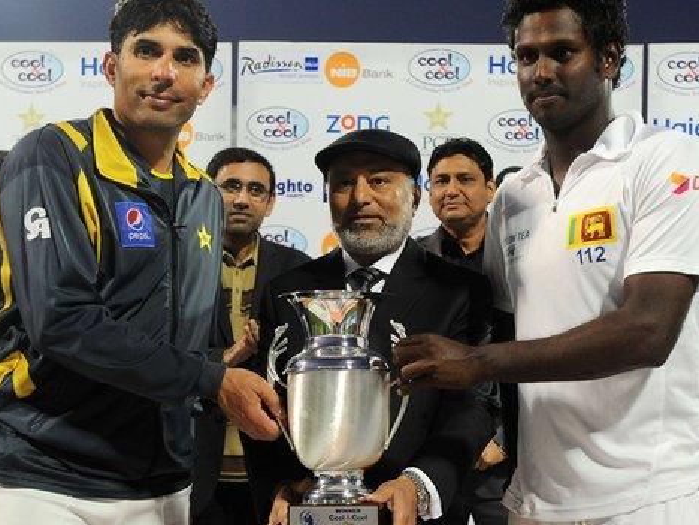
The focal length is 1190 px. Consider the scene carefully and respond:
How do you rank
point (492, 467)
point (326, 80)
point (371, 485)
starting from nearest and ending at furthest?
point (371, 485), point (492, 467), point (326, 80)

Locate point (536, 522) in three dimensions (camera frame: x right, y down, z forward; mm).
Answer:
(394, 547, 2506)

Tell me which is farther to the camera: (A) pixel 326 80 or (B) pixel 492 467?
(A) pixel 326 80

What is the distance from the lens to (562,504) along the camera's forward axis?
244 centimetres

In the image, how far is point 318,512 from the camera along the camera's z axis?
93.6 inches

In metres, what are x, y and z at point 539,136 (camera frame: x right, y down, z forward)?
(1.03, -0.68, 6.43)

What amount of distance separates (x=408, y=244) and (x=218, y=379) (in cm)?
69

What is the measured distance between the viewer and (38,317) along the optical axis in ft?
7.95

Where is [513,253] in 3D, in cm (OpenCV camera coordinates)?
(36, -2, 262)

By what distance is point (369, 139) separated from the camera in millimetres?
2875

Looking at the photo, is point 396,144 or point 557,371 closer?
point 557,371

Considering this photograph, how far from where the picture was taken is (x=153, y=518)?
2.64 metres

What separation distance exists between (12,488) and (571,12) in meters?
1.55

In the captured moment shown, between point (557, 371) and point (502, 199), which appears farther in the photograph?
point (502, 199)

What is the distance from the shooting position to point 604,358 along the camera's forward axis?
230 cm

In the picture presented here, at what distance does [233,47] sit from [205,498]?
136 inches

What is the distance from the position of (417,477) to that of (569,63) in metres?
0.95

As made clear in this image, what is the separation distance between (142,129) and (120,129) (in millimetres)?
50

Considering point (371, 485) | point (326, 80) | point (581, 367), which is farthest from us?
point (326, 80)

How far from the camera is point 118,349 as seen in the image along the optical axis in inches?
94.7

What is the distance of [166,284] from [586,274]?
0.90 meters

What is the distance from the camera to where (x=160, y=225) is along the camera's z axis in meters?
2.59

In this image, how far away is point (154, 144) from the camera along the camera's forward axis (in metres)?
2.71
